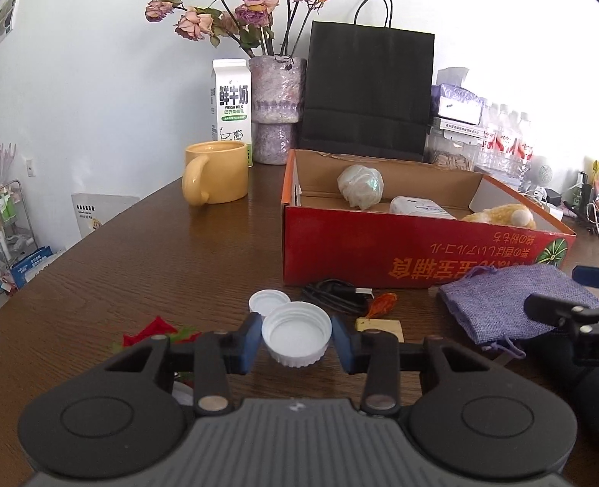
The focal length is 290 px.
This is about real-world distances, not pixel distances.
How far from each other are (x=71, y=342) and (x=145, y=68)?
2.668 ft

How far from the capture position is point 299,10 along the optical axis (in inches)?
20.06

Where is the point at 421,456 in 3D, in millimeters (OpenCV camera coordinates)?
(24, 41, 40)

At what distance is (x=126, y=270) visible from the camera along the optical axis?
24.0 cm

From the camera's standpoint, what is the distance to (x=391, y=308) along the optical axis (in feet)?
0.669

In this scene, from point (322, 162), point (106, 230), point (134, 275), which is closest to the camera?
point (134, 275)

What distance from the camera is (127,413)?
0.047 meters

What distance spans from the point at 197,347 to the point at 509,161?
2.430ft

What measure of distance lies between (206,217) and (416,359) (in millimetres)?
310

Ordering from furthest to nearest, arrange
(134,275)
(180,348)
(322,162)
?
1. (322,162)
2. (134,275)
3. (180,348)

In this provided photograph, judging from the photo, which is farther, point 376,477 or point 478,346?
point 478,346

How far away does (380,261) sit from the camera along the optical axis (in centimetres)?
21.8

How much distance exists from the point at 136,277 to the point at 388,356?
0.231 meters

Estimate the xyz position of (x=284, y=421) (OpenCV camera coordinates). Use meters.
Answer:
(-0.003, 0.038, 0.052)

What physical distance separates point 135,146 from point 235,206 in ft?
2.051

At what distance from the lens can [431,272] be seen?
8.83 inches

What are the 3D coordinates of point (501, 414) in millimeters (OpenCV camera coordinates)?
(46, 39, 44)

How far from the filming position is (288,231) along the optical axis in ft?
0.675

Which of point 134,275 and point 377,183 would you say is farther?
point 377,183

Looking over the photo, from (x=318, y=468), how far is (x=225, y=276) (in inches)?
8.49

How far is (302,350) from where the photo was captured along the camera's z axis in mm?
142

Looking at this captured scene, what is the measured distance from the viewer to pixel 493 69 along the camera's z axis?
0.479 meters

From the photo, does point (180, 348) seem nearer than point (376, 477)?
No
